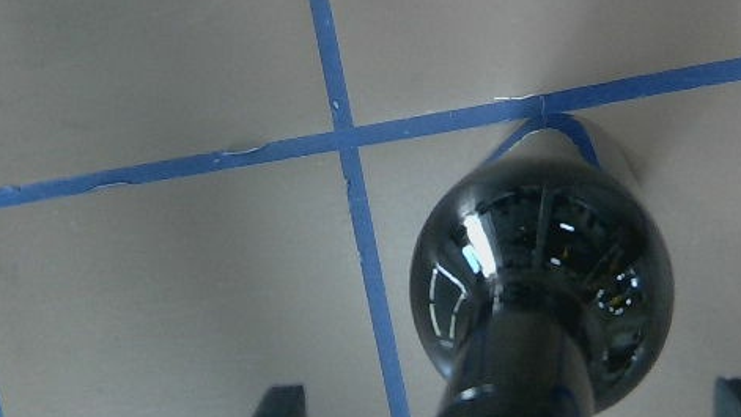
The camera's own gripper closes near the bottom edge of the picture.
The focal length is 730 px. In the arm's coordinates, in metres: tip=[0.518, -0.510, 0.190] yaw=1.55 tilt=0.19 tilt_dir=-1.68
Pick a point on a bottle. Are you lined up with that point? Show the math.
Bottle: pixel (543, 276)
Going straight down, the gripper lands at: (554, 225)
Offset right in the picture ≈ 0.007 m
Offset up in the picture ≈ 0.025 m (as if seen from straight overhead; perspective puts the point's pixel below the landing spot)
Picture right, in the arm's axes = (cos(yaw), sin(yaw)) = (cos(1.55), sin(1.55)) = (0.021, 1.000)
Picture up, in the arm's axes = (-sin(yaw), cos(yaw)) = (-1.000, 0.021)
Move = offset right × picture right + offset up × picture up = 0.007 × (0.021, 1.000) + 0.025 × (-1.000, 0.021) = (-0.025, 0.008) m
New position = tip + move = (0.518, -0.510) + (-0.025, 0.008) = (0.493, -0.502) m
Length of the move = √((-0.025)² + 0.008²) = 0.026 m
Lined up (within 0.02 m)? 0.026 ≥ 0.02, so no
